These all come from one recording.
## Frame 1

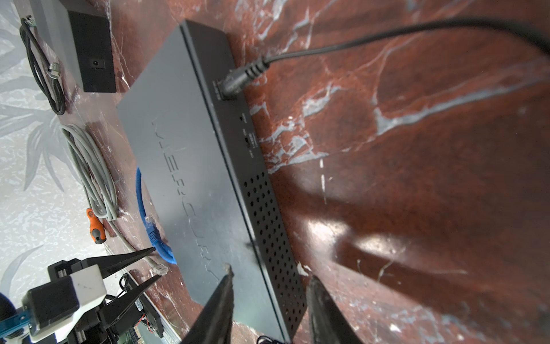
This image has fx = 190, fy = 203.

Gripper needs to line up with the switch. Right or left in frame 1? Left.
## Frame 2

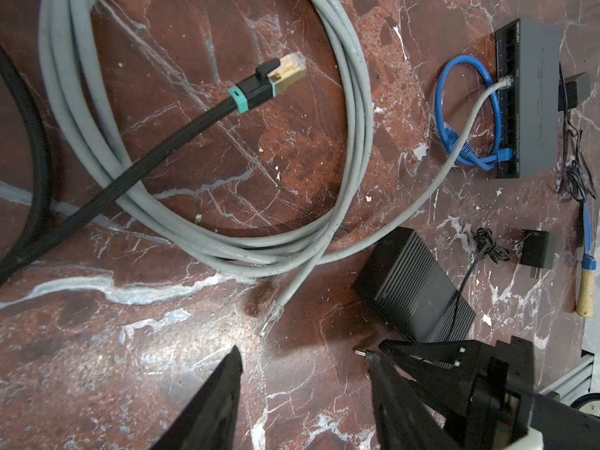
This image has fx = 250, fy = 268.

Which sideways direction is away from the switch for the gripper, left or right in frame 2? Left.
